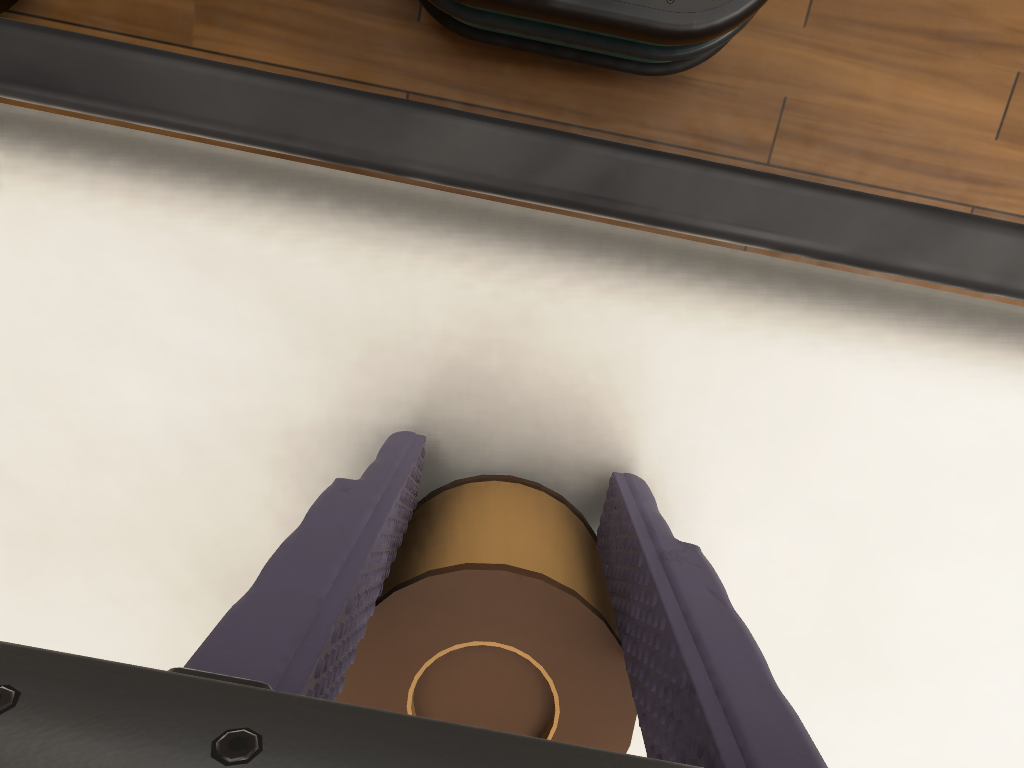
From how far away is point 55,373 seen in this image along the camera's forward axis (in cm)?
20.6

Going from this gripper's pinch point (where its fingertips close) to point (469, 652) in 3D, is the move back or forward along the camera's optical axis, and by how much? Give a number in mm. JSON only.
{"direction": "back", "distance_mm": 51}

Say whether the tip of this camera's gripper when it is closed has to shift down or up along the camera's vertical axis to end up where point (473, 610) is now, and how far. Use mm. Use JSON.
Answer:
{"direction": "down", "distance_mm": 19}

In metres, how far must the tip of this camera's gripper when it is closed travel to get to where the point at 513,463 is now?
0.008

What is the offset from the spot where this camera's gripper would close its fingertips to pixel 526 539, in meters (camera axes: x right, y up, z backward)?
(0.003, -0.007, 0.039)

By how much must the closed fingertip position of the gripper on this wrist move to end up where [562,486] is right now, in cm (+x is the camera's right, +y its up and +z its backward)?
(1.6, 0.0, -0.6)

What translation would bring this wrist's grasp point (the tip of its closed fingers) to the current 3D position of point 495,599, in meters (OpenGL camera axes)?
(-0.004, -0.016, 0.058)

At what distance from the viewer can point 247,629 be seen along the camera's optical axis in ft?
0.318

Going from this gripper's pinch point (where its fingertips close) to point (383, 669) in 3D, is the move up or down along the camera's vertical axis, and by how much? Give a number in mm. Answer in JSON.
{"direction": "down", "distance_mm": 33}

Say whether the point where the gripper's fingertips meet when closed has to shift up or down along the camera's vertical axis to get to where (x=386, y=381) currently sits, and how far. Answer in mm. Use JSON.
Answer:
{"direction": "up", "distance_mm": 33}

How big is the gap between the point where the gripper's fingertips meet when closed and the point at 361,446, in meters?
0.050

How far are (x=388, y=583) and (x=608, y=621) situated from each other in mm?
54

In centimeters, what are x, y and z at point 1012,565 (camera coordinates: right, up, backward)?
(16.3, -5.9, -21.4)

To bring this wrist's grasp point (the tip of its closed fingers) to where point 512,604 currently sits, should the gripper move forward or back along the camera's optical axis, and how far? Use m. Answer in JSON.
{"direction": "back", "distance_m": 0.058}

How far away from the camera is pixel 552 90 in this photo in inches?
39.56

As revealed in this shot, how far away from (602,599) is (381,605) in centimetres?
5.5

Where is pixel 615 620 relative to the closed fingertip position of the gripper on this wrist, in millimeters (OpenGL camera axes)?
(26, -26, 42)

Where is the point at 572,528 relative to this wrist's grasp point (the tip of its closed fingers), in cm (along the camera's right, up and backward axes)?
(1.7, -0.9, 1.5)

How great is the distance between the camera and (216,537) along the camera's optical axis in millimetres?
218

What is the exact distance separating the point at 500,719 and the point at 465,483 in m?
0.068
